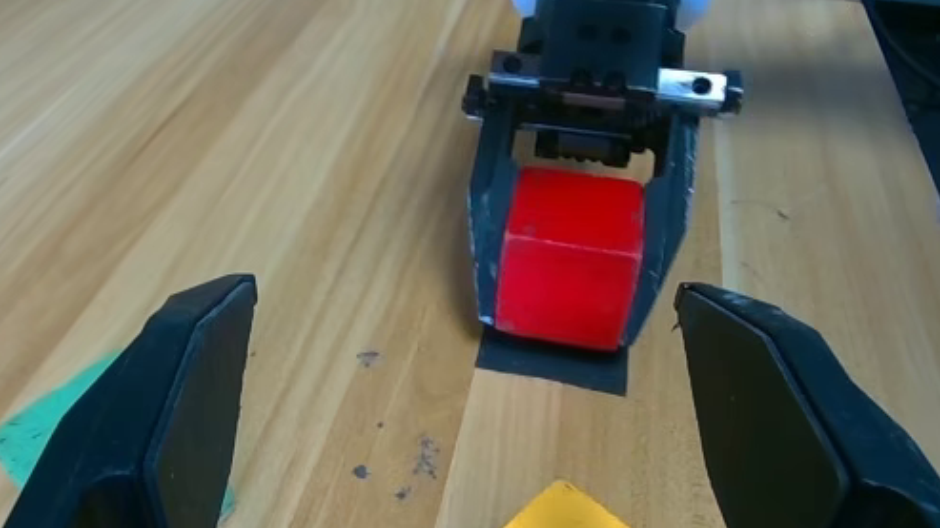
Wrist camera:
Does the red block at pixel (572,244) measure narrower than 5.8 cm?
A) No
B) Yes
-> B
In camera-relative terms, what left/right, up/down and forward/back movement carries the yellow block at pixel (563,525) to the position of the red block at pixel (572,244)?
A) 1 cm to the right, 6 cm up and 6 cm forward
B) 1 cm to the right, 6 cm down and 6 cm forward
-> A
